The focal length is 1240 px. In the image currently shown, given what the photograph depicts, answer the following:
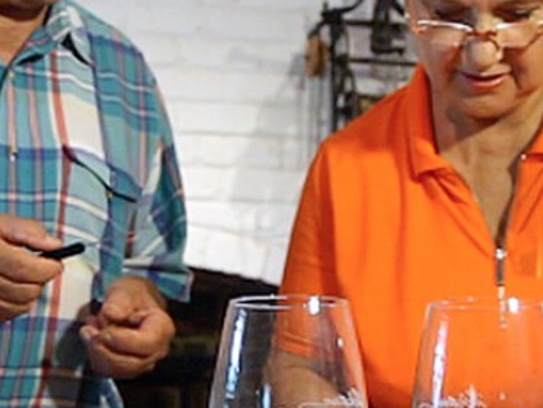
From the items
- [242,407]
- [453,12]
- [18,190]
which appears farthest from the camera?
[18,190]

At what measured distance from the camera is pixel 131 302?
1.58 meters

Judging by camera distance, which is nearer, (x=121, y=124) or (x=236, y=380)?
(x=236, y=380)

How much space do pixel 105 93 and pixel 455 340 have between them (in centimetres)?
120

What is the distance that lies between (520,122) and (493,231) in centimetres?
14

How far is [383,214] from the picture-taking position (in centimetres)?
149

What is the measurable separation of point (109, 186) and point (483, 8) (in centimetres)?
66

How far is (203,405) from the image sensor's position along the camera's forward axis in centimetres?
317

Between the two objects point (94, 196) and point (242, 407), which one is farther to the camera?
point (94, 196)

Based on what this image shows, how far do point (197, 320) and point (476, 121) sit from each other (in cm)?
185

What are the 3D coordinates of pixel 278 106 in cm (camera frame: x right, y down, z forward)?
(2, -26, 339)

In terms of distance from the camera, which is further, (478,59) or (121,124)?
(121,124)

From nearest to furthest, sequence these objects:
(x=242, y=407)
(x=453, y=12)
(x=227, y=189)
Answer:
(x=242, y=407), (x=453, y=12), (x=227, y=189)

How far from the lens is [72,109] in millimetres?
1774

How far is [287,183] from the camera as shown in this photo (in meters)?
3.36

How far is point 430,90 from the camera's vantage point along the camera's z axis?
1534 mm

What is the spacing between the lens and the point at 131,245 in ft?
6.09

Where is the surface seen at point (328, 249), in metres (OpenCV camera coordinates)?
(0.07, 0.06, 1.52)

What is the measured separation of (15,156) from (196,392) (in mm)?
1551

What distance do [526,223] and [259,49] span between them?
6.78 feet

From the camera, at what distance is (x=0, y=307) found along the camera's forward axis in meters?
1.48

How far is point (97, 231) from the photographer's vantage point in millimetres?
1748

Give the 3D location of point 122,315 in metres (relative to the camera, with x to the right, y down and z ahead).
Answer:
(-0.19, 0.14, 1.55)
